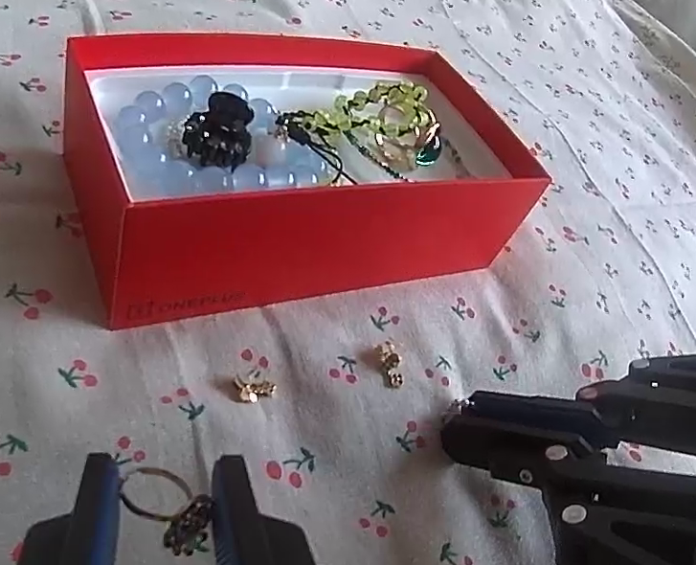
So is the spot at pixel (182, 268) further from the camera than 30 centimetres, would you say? No
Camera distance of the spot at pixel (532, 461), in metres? 0.174 metres
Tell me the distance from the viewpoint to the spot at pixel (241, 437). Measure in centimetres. 17.2 centimetres
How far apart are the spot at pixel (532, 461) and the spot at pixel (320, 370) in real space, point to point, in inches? 3.1 inches
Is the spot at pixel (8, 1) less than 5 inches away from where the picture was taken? No
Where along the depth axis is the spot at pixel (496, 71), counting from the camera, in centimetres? 43.3 centimetres
